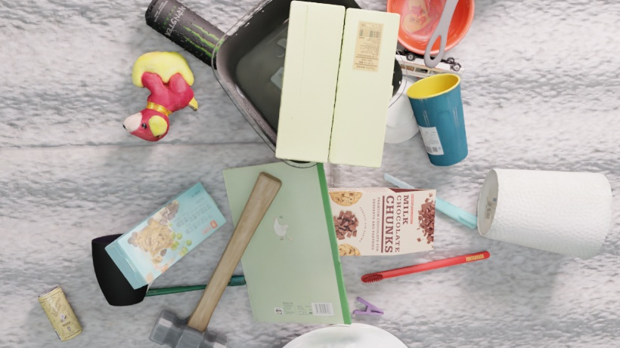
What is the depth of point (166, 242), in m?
0.986
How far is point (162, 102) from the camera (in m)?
0.987
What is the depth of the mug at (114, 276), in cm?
105.6
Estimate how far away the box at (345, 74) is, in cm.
83.2
